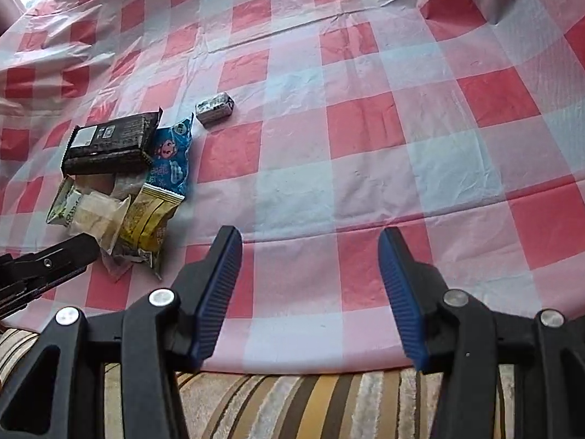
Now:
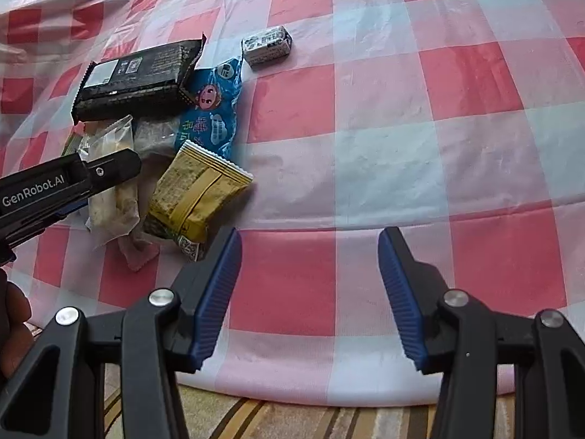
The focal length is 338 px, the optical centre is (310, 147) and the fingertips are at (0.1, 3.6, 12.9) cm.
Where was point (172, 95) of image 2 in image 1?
[137, 157]
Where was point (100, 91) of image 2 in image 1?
[83, 151]
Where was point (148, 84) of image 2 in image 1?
[119, 148]
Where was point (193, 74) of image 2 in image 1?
[156, 134]
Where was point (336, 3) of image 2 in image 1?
[269, 70]
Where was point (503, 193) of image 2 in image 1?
[381, 210]
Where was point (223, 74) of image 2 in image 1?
[178, 131]
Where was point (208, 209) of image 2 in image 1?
[164, 229]
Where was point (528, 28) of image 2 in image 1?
[421, 75]
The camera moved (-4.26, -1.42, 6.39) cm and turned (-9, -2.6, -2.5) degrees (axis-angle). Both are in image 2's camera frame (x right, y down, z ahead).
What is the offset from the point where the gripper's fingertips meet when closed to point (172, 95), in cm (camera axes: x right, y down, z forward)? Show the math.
Match in image 1: (137, 157)
Lens distortion: too large to triangulate
Depth by eye: about 20.7 cm
Right of the camera: about -9.1 cm
Down from the camera: about -3.4 cm
Offset = (right, down, depth) - fingertips = (-9.1, -3.4, 20.7) - (0.1, 3.6, 12.9) = (-9.2, -7.0, 7.8) cm
Is that point where the fingertips would close? no
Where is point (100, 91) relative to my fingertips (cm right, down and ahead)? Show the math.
Match in image 1: (83, 151)
Lens distortion: too large to triangulate
Depth by eye: about 22.8 cm
Right of the camera: about -16.7 cm
Down from the camera: about -4.4 cm
Offset = (right, down, depth) - fingertips = (-16.7, -4.4, 22.8) - (0.1, 3.6, 12.9) = (-16.8, -8.0, 9.9) cm
Is that point where the fingertips would close? no
